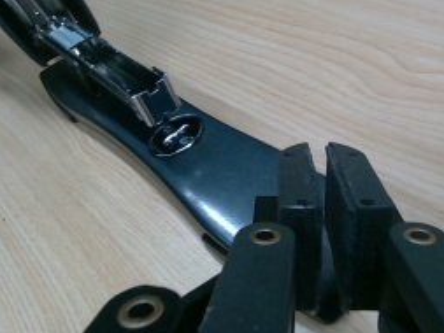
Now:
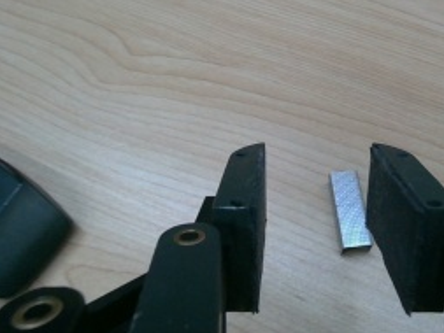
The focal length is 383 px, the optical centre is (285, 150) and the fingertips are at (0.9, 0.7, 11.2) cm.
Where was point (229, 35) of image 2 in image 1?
out of view
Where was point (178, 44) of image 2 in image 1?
out of view
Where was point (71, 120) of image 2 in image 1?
[352, 129]
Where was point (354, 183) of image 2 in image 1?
out of view
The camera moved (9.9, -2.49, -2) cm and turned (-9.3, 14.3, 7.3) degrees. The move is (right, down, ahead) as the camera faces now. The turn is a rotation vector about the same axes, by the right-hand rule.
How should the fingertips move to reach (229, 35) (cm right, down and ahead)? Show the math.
Match in image 1: out of view, so can't triangulate
Estimated depth ≈ 23.3 cm
Right of the camera = (x - centre x) · depth / focal length = (229 - 285) · 23.3 / 383 = -3.4 cm
Down from the camera = (y - centre y) · depth / focal length = (35 - 150) · 23.3 / 383 = -7.0 cm
Offset = (right, down, depth) - fingertips = (-3.4, -7.0, 23.3) - (0.9, 0.7, 11.2) = (-4.3, -7.7, 12.1) cm
Between the fingers? no
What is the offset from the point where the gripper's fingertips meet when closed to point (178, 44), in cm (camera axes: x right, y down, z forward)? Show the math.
Match in image 1: out of view, so can't triangulate
Estimated depth ≈ 23.1 cm
Right of the camera = (x - centre x) · depth / focal length = (178 - 285) · 23.1 / 383 = -6.5 cm
Down from the camera = (y - centre y) · depth / focal length = (44 - 150) · 23.1 / 383 = -6.4 cm
Offset = (right, down, depth) - fingertips = (-6.5, -6.4, 23.1) - (0.9, 0.7, 11.2) = (-7.4, -7.1, 11.9) cm
Between the fingers? no
